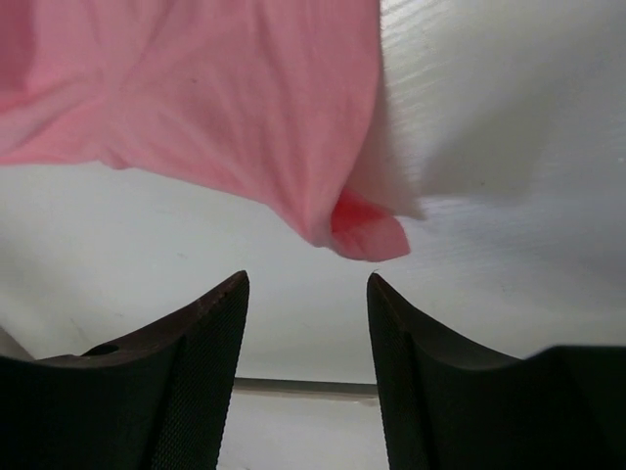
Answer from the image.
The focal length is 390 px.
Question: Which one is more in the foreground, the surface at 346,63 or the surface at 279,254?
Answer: The closer one is the surface at 346,63.

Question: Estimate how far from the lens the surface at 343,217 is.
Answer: Roughly 186mm from the viewpoint.

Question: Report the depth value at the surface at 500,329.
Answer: Somewhere near 183mm.

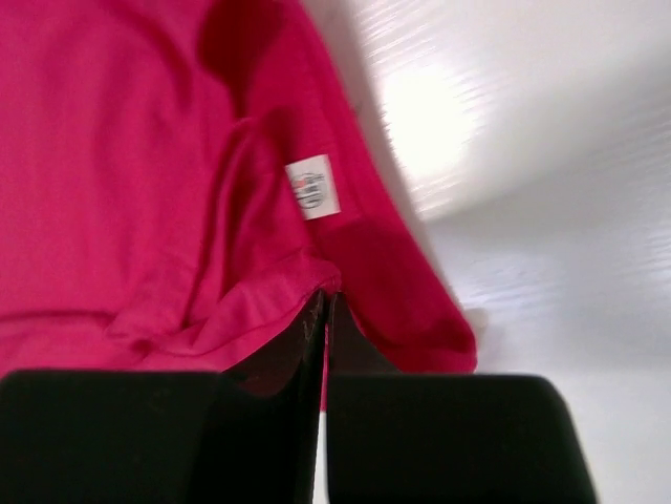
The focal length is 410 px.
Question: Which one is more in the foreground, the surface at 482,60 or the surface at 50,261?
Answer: The closer one is the surface at 482,60.

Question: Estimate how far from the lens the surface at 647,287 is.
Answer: Roughly 139mm from the viewpoint.

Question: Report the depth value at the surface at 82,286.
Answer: Somewhere near 267mm.

